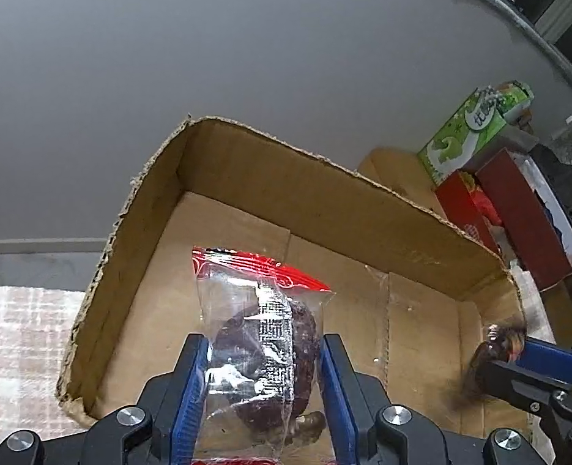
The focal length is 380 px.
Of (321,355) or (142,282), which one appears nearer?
(321,355)

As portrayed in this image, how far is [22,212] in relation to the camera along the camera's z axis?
0.666 meters

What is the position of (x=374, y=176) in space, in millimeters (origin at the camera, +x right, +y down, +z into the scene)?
(199, -127, 830)

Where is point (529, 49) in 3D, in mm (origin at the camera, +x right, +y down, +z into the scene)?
(539, -404, 628)

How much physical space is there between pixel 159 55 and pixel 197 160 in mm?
370

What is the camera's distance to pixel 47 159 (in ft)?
1.896

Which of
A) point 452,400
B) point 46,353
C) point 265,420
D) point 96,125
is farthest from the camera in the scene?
point 96,125

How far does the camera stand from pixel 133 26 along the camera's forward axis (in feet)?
1.424

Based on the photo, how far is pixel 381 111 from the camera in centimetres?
72.6

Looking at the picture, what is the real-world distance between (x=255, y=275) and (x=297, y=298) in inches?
0.68

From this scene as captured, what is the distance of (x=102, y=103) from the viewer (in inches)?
20.68

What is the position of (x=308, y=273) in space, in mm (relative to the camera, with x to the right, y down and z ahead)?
(15, 27, 248)

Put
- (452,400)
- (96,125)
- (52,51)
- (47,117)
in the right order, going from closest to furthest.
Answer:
(452,400), (52,51), (47,117), (96,125)

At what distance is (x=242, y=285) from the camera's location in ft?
0.411

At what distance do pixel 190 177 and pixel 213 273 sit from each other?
118mm

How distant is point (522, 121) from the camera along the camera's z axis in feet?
2.426

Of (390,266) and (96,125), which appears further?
(96,125)

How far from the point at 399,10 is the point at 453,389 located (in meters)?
0.553

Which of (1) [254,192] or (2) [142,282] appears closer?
(2) [142,282]

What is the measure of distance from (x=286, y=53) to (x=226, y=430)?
56.8 cm

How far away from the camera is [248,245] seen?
237 mm

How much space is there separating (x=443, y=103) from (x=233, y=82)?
0.466 meters

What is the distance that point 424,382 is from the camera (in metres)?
0.236
